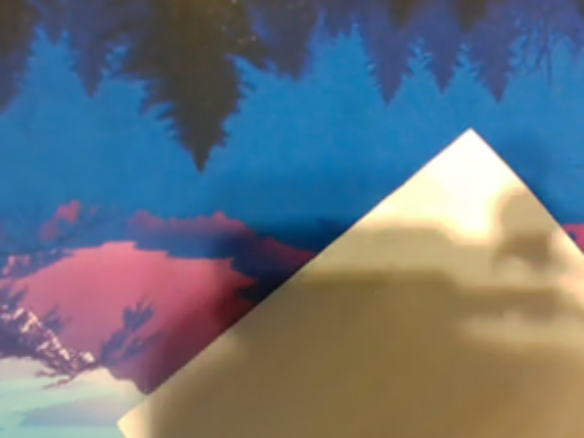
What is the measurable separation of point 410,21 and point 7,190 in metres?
0.193

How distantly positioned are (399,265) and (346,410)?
0.073m

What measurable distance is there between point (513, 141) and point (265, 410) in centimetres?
16.8

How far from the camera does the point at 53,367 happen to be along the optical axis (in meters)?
0.421

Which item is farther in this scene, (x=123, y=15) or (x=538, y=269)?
(x=538, y=269)

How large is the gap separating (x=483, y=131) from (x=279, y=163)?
9.2cm

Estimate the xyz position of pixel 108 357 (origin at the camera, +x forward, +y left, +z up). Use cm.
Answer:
(42.2, 8.5, -6.4)

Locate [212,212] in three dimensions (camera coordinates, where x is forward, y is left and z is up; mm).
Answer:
(415, 36, 3)

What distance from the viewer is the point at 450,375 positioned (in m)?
0.433

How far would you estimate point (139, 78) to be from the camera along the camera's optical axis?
40.4 centimetres

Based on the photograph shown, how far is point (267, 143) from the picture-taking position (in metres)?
0.412

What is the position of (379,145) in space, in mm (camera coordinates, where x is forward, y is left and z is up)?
(415, -39, 33)

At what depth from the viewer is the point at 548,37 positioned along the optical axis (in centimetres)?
41.3

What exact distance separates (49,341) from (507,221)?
0.711 ft

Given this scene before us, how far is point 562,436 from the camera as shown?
1.450 feet

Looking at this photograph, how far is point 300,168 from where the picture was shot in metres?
0.415

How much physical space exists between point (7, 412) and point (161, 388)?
0.073 metres

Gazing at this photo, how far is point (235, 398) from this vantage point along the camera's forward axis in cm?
42.7

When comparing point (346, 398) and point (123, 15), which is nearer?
point (123, 15)

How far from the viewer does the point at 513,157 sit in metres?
0.420
